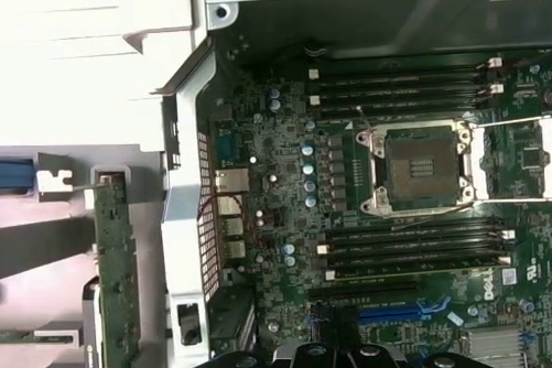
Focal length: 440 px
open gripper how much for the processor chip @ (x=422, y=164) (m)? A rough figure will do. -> ~0.06 m
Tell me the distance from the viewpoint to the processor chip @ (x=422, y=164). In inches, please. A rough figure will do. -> ~14 in
